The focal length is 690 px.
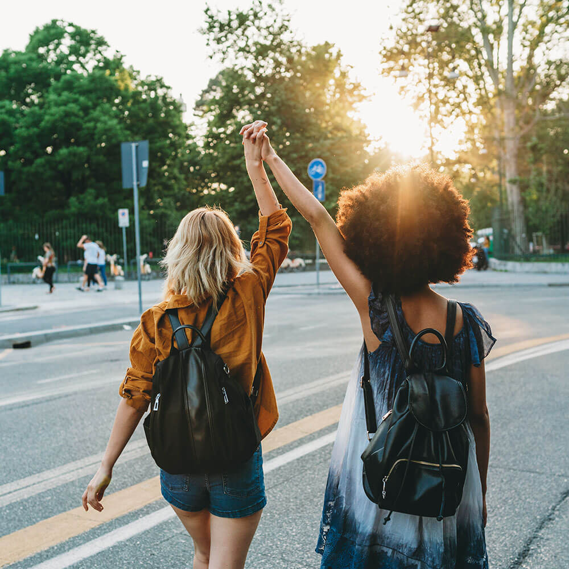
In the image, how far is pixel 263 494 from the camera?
2305mm

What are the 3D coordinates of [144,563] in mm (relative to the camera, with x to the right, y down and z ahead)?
(-653, 1297, 3219)

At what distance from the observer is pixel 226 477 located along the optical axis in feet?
7.25

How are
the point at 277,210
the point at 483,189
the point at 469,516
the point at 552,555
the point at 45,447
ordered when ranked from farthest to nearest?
1. the point at 483,189
2. the point at 45,447
3. the point at 552,555
4. the point at 277,210
5. the point at 469,516

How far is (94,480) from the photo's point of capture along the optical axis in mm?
2295

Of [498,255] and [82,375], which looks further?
[498,255]

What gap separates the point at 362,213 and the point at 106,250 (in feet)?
96.6

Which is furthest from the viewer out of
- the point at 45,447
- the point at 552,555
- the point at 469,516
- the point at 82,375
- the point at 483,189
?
the point at 483,189

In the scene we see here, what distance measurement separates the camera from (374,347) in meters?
2.13

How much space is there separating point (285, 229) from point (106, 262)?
94.4 ft

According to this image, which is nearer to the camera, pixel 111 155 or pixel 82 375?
pixel 82 375

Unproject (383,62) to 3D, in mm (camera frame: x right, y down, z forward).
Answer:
(4706, -10591, 32938)

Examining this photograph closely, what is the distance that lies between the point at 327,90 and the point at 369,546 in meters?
40.1

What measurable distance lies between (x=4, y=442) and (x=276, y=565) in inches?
115

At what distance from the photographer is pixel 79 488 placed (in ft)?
13.8

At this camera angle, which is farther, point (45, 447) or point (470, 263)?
point (45, 447)

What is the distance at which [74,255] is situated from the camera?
32406 mm

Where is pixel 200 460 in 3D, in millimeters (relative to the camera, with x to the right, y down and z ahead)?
(-255, 534, 2102)

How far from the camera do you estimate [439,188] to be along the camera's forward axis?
6.85 feet

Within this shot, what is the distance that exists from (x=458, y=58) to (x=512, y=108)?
3.69 m

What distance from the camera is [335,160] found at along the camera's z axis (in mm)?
35875

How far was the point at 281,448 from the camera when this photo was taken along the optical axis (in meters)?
4.91

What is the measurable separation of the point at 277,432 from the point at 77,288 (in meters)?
19.4
